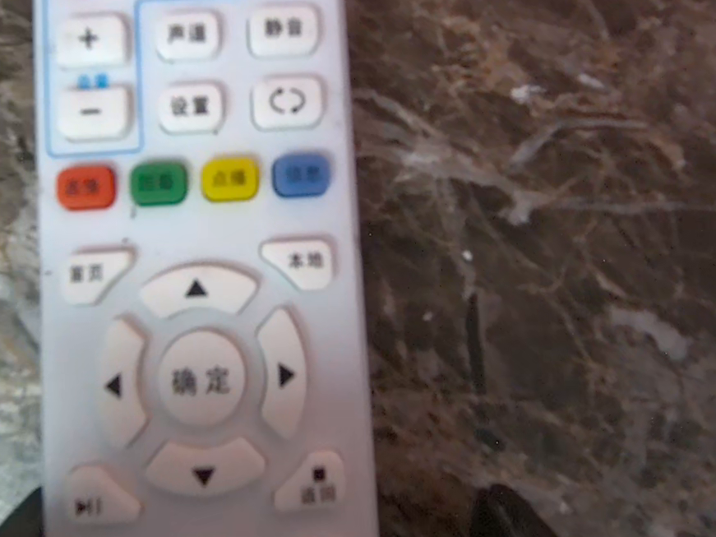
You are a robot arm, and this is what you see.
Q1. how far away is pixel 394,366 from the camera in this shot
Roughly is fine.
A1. 10 cm.

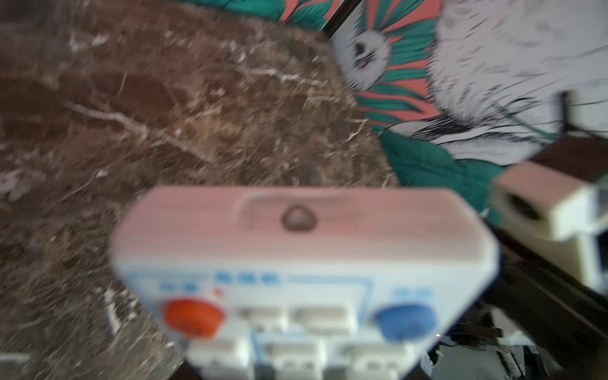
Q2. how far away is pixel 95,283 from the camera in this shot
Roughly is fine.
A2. 21 cm.

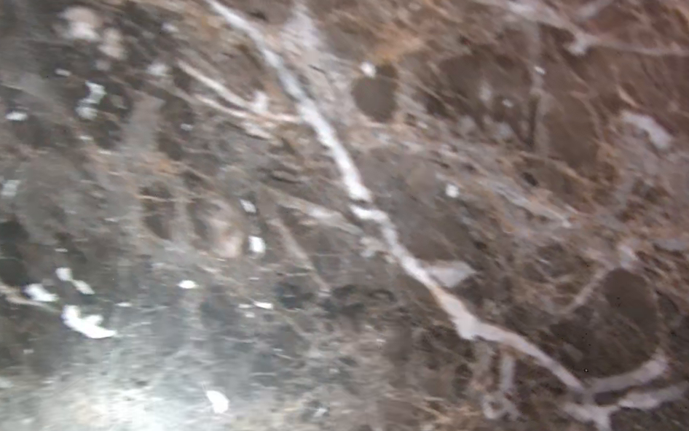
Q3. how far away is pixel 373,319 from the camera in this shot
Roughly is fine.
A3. 16 cm.

